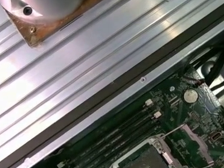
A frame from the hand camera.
| the raised cpu cover near (190,145) z-depth | 322 millimetres |
| the spot at pixel (168,1) distance from lens | 385 millimetres |
| far object the spot at pixel (162,72) vs the spot at pixel (207,146) | The spot at pixel (207,146) |
| the spot at pixel (195,124)/the spot at pixel (37,140) closer to camera | The spot at pixel (37,140) |
| point-to-point distance the raised cpu cover near (190,145)–the spot at pixel (195,124) | 31 millimetres |
| the spot at pixel (37,148)/the spot at pixel (73,92) farther from lens | The spot at pixel (73,92) |
